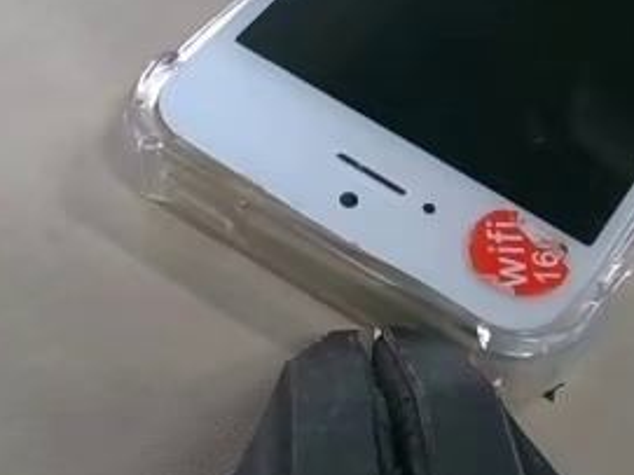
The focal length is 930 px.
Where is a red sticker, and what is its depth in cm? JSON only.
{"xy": [511, 253], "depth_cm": 10.2}
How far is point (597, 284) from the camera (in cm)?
10.1
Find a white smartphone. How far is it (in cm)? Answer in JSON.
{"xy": [480, 78], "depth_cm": 11.5}
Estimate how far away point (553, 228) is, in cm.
10.4
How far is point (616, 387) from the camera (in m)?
0.108
